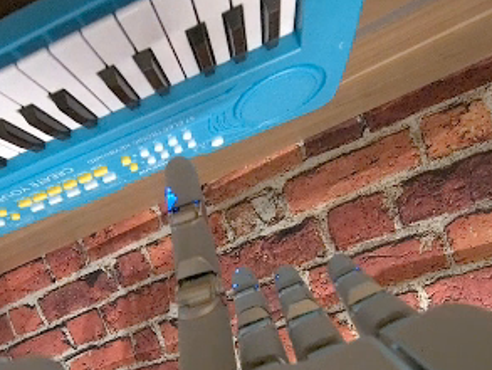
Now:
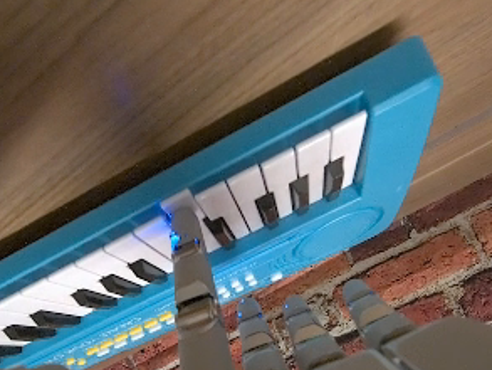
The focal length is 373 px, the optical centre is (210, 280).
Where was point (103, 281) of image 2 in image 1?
[23, 112]
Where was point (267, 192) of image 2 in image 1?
[198, 21]
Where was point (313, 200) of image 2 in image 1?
[251, 47]
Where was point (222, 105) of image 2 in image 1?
out of view
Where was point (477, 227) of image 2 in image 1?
[425, 130]
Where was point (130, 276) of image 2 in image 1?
[53, 111]
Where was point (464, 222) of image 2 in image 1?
[414, 124]
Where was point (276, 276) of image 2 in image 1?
[217, 141]
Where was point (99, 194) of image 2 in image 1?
[15, 4]
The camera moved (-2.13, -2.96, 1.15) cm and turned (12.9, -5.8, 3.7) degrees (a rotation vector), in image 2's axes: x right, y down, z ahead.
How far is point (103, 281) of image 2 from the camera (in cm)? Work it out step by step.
Same point in image 1: (23, 112)
Lens distortion: small, but non-square pixels can throw off triangulation
Depth ~ 21.2 cm
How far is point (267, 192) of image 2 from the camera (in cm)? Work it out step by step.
Same point in image 1: (198, 21)
Lens distortion: small, but non-square pixels can throw off triangulation
Depth ~ 19.0 cm
